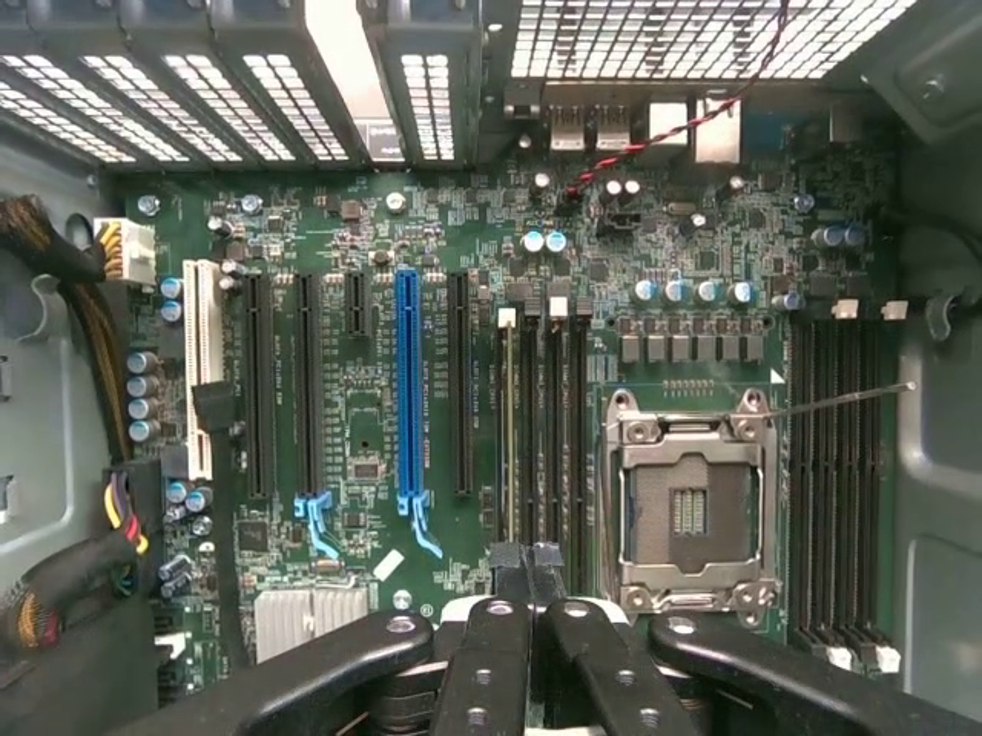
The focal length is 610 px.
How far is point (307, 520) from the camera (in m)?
0.252
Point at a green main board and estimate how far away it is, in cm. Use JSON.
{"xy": [462, 221], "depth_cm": 25.0}
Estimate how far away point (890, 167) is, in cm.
25.6
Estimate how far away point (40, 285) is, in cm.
19.9
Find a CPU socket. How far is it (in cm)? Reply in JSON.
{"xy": [691, 479], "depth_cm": 25.3}
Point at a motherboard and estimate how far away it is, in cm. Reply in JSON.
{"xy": [471, 361], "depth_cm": 25.2}
